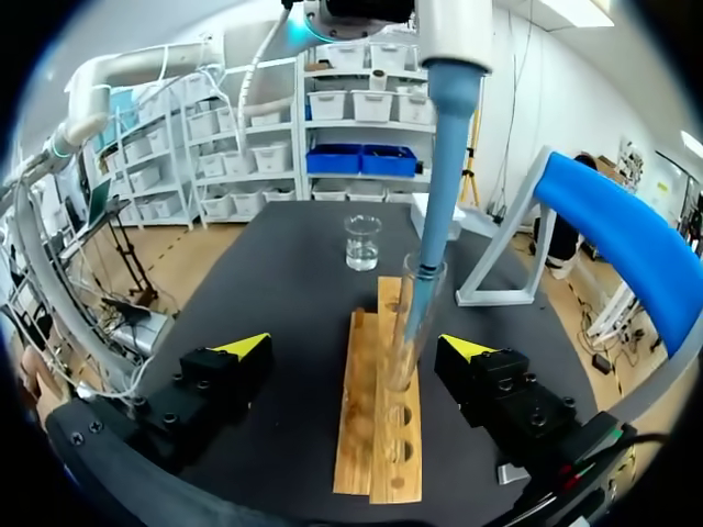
### Compare the depth of the tube at 411,328 and the surface at 194,256; which is closer to the camera?
tube at 411,328

### Camera-to-rack at 377,439 range? [centimetres] Leave out the unit.
12.9

### Given 47 centimeters, is the surface at 336,382 nearer the camera than that? Answer yes or no.
Yes

### Find the depth of the surface at 420,171. [centimetres] Leave out the unit.
177.0

### Camera-to-surface at 442,102 range? [centimetres] Leave out the unit.
6.4

### How far does the surface at 322,89 lie from the point of view of this shot? [centimetres] Leave out the unit.
169.2

